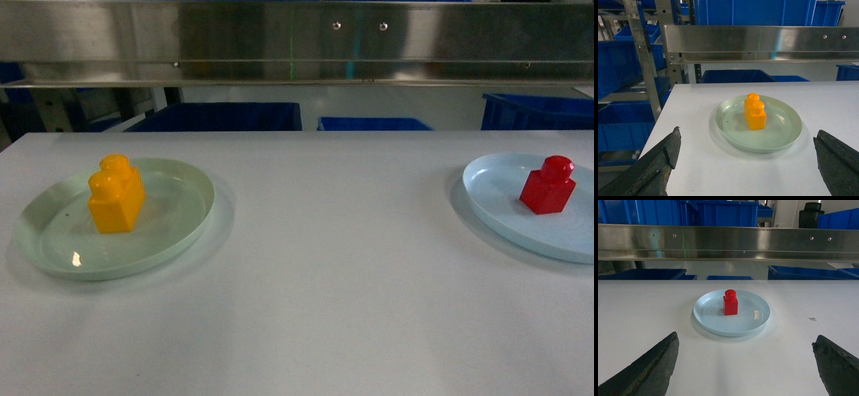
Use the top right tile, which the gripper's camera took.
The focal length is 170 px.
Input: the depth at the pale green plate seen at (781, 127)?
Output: 349 millimeters
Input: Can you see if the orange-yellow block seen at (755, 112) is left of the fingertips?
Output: no
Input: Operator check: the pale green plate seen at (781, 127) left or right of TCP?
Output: right
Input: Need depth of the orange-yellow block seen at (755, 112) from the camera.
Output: 325 millimeters
